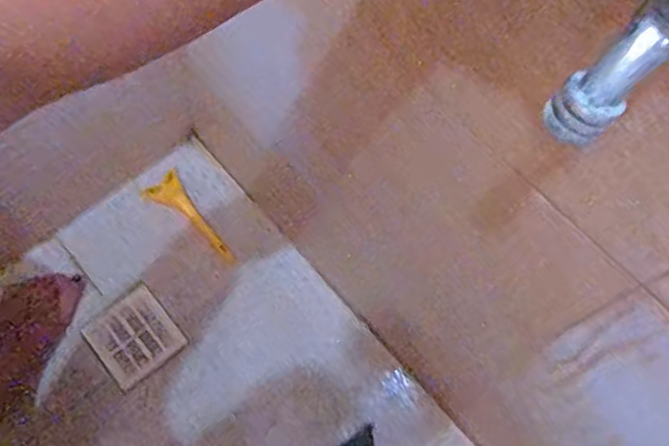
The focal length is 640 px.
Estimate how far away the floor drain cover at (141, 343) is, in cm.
83.7
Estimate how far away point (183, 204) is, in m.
0.870
